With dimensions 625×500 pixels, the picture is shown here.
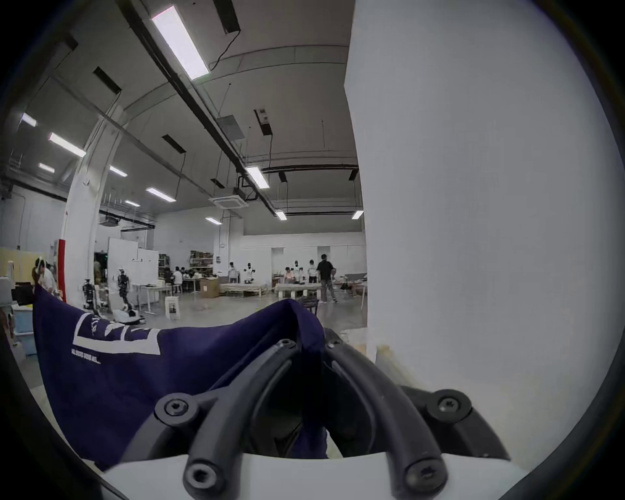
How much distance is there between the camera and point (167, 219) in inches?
316.11

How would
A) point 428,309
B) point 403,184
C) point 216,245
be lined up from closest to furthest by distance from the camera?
point 428,309, point 403,184, point 216,245

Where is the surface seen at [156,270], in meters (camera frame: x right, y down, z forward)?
(-4.990, 0.651, 4.525)

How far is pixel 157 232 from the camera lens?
25.671ft

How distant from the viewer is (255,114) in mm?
4087

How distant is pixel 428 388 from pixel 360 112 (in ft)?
5.266

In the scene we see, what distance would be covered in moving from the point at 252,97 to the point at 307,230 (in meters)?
5.819

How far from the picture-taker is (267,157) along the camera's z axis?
618.6 centimetres

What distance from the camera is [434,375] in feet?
1.297

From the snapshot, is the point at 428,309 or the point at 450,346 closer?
the point at 450,346

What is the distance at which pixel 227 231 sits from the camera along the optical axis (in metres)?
8.169

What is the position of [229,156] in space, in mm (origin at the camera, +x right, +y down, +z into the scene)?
(-1806, -2059, 3445)

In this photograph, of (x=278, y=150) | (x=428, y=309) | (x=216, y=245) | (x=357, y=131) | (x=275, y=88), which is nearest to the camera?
(x=428, y=309)

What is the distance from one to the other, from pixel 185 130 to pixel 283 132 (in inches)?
123.07

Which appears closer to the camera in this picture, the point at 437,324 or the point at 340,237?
the point at 437,324

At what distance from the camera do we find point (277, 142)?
5.482 m

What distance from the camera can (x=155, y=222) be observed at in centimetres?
793.1

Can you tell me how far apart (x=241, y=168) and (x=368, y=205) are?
4002 millimetres

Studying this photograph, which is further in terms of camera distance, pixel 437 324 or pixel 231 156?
pixel 231 156

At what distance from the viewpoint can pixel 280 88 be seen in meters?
3.280

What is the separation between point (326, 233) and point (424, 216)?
782.9 cm

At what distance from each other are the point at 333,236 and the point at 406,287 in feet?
25.306

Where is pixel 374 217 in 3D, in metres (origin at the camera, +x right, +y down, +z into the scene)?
(0.375, -0.202, 1.070)
